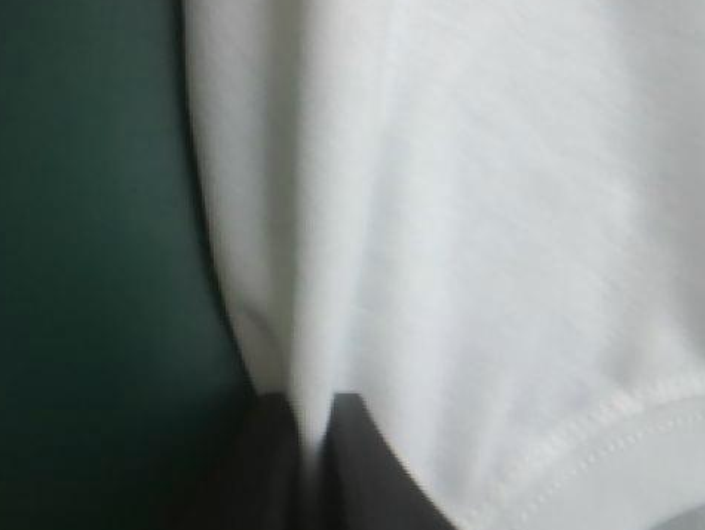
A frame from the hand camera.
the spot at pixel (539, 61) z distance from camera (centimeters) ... 14
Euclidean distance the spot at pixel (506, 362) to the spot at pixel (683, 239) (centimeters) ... 4
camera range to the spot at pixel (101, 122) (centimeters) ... 11
